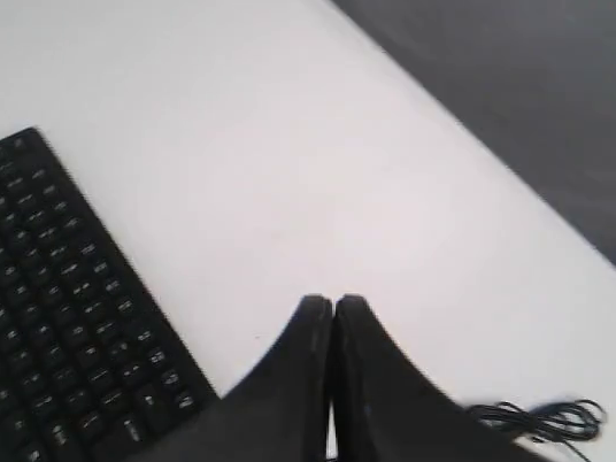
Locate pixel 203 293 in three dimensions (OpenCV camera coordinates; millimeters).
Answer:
(-83, 50, 460)

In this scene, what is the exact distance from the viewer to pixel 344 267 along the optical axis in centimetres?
48.2

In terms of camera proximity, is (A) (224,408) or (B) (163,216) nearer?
(A) (224,408)

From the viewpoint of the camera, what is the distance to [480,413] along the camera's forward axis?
43.0cm

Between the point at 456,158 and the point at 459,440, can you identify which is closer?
the point at 459,440

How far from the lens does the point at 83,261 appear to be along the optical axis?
44.2cm

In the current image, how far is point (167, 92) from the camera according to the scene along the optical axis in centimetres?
54.9

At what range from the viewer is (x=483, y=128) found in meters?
0.629

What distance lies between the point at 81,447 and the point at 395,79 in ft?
1.435

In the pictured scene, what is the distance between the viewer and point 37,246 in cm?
44.4

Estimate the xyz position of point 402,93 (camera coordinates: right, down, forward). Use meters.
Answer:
(0.099, -0.143, 0.583)

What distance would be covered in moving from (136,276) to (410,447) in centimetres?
40.4

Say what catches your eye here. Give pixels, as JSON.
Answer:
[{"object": "coiled cable", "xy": [538, 420]}]

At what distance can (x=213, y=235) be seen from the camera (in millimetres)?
484

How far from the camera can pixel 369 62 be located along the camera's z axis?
0.598m

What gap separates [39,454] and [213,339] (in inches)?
5.22

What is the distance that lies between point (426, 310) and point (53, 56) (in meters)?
0.425
